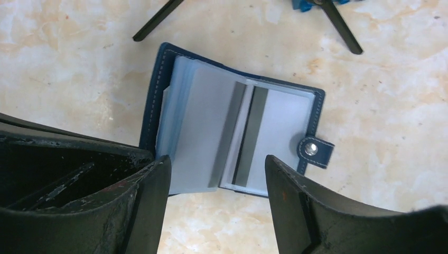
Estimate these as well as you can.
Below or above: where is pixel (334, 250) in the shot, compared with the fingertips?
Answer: below
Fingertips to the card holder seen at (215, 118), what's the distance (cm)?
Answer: approx. 2.7 centimetres
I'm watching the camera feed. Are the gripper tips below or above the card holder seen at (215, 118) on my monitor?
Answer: below
